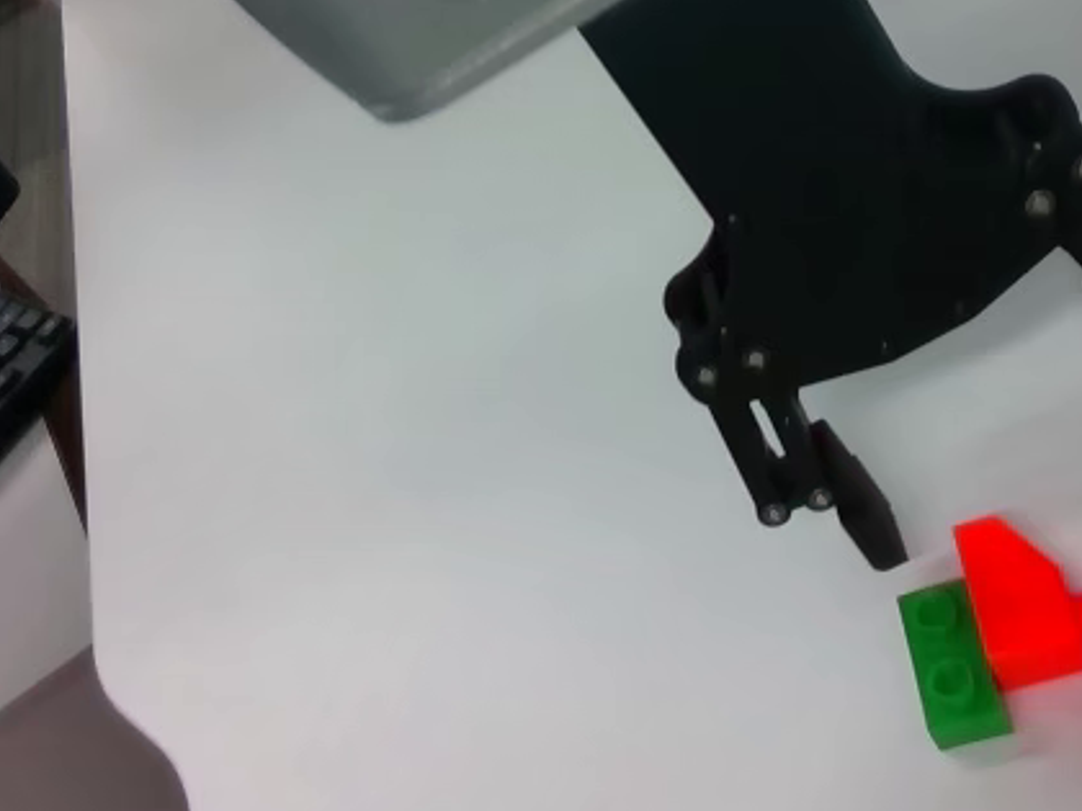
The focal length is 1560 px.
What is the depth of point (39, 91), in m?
2.101
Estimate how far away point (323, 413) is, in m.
0.452
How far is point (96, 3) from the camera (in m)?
0.662
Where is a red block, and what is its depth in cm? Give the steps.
Location: (1036, 629)
Endpoints: (1016, 533), (1054, 677)
Size in pixels = √((1054 − 1016)² + (677 − 533)²) = 149 px
Actual size ≈ 2.9 cm
Depth = focal length × actual size ÷ size in pixels = 1560 × 2.9 ÷ 149 = 30.4 cm
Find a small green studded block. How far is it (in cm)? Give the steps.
Location: (962, 701)
Endpoints: (932, 589), (973, 740)
Size in pixels = √((973 − 932)² + (740 − 589)²) = 156 px
Actual size ≈ 3.1 cm
Depth = focal length × actual size ÷ size in pixels = 1560 × 3.1 ÷ 156 = 31.0 cm
